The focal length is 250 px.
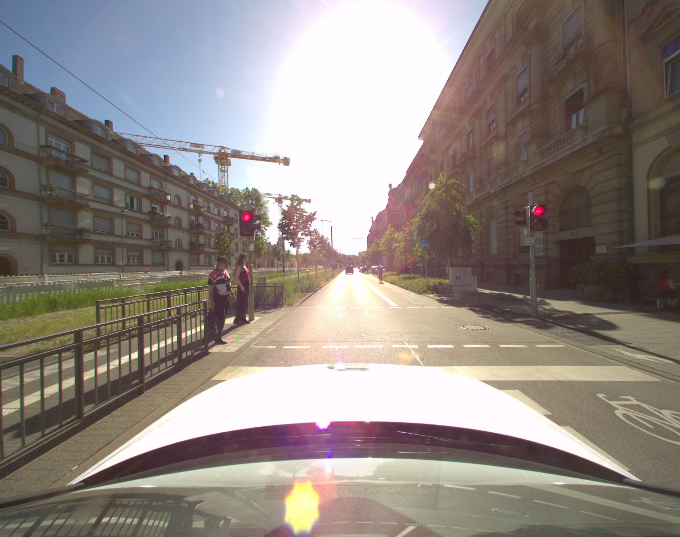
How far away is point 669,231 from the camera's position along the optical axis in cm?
915

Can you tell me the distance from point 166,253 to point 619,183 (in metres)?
42.9

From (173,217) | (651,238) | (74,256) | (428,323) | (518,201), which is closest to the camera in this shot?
(428,323)

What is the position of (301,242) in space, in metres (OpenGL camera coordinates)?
(-2.92, 1.66, -17.27)

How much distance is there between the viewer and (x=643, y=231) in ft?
29.9

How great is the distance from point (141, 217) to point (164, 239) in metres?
4.19

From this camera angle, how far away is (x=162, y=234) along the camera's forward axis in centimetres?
3427

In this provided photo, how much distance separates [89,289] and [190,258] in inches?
1132

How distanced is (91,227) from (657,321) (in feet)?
124

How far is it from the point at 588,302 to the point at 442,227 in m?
8.14

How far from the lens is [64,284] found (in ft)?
40.9

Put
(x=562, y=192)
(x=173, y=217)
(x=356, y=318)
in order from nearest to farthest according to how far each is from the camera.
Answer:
(x=356, y=318) → (x=562, y=192) → (x=173, y=217)

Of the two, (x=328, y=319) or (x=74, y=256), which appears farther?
(x=74, y=256)

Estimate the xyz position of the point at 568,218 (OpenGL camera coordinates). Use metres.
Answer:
(11.01, 2.36, -12.54)

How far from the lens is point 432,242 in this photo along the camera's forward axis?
15.1m

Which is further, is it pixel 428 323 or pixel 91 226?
pixel 91 226

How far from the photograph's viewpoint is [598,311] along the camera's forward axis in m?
7.41

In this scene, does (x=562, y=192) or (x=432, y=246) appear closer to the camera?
(x=562, y=192)

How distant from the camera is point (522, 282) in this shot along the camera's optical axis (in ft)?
51.7

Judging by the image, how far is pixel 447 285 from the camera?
47.8ft

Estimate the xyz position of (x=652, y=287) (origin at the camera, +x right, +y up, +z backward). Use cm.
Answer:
(864, -58, -716)

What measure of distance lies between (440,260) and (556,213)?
16662mm

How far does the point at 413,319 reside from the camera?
7461 mm
